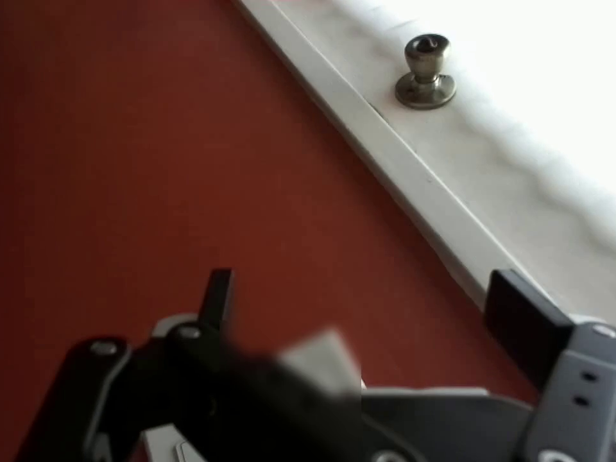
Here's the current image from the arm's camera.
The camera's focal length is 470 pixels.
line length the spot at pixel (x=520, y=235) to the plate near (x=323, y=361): 0.21 meters
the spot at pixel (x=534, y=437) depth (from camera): 0.08 meters
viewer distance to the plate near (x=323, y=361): 0.37 meters
